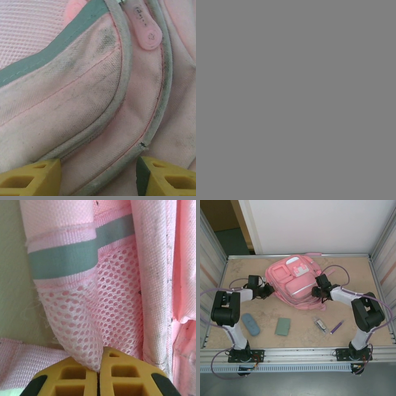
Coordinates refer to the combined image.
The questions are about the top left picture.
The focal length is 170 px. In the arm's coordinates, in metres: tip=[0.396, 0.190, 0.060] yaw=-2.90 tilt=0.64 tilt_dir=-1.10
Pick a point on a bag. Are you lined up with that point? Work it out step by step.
Bag: pixel (90, 87)
Spot straight below the gripper: (99, 164)
Gap right in the picture ≈ -0.002 m
Gap up in the picture ≈ 0.040 m
Picture right, in the arm's axes = (cos(yaw), sin(yaw)) = (cos(-2.90), sin(-2.90)) = (-0.971, -0.239)
Picture up, in the arm's axes = (-sin(yaw), cos(yaw)) = (0.239, -0.971)
Move = gap right × picture right + gap up × picture up = -0.002 × (-0.971, -0.239) + 0.040 × (0.239, -0.971) = (0.012, -0.038) m
Target = tip + move = (0.396, 0.190) + (0.012, -0.038) = (0.408, 0.152) m
Distance to move = √(0.012² + (-0.038)²) = 0.040 m
Lined up (within 0.02 m)? 0.040 ≥ 0.02, so no
